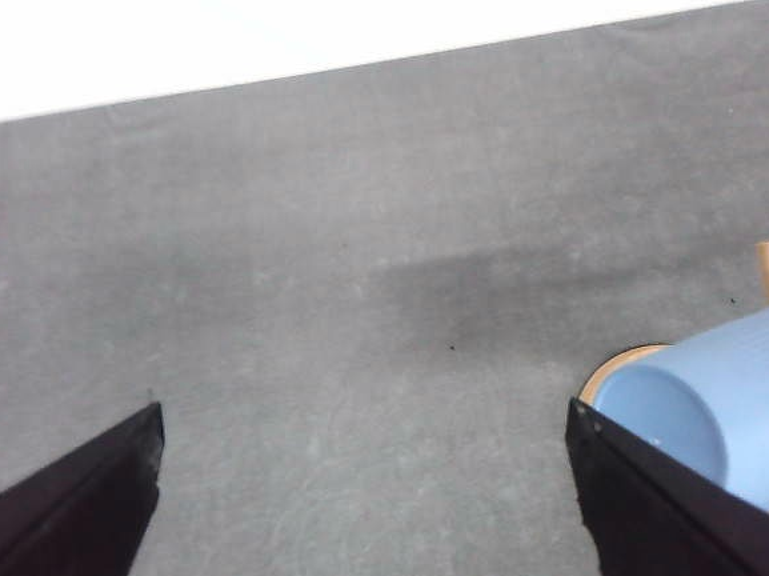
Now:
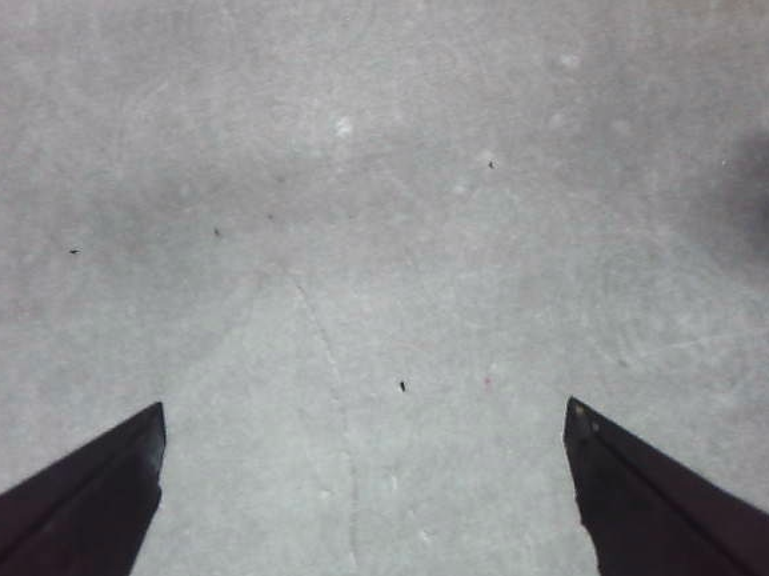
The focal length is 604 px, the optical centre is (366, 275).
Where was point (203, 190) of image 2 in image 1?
out of view
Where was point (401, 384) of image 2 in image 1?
out of view
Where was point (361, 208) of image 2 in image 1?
out of view
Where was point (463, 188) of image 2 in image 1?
out of view
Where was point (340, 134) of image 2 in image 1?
out of view
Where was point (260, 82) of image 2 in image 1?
out of view
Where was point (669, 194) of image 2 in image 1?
out of view
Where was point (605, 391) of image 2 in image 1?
out of view
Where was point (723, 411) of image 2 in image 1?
out of view
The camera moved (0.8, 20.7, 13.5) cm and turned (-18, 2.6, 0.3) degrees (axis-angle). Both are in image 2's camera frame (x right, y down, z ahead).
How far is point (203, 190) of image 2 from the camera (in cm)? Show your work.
In image 1: out of view, so can't triangulate
Depth ≈ 31.6 cm
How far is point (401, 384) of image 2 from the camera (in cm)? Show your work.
In image 1: out of view, so can't triangulate
Depth ≈ 31.1 cm
